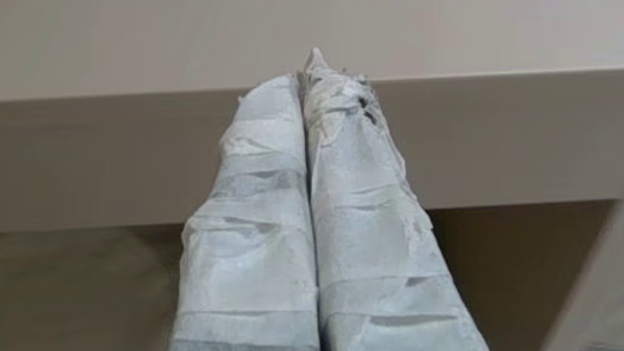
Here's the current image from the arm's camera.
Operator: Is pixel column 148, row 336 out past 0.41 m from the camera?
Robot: Yes.
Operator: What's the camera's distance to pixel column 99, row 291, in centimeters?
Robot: 72.1 cm.
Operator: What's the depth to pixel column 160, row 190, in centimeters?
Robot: 35.1 cm.
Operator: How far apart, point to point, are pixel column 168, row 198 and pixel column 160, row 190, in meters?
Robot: 0.006 m.
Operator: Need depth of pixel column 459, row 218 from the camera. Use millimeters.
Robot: 696 mm.
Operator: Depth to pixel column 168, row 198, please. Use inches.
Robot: 14.0 in.
